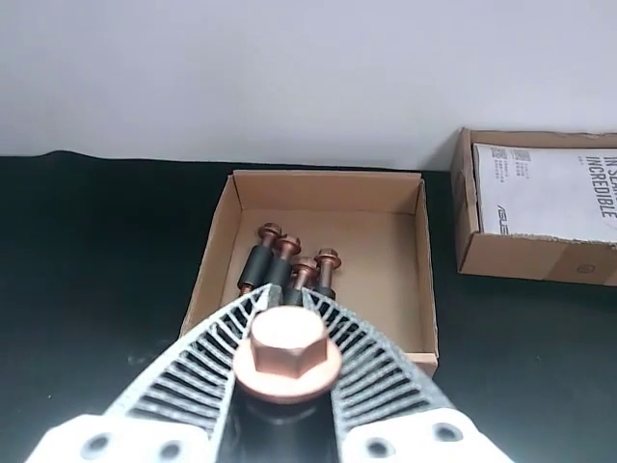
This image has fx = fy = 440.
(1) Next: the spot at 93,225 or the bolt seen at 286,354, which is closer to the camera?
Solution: bolt seen at 286,354
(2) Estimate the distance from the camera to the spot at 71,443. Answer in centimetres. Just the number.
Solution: 7.3
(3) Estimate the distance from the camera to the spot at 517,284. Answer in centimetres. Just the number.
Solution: 32.9
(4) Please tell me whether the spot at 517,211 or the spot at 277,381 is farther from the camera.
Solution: spot at 517,211
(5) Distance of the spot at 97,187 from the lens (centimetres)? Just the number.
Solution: 42.4
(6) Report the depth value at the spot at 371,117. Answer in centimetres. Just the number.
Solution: 36.8
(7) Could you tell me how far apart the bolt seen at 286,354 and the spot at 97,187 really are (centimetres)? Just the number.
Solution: 39.5
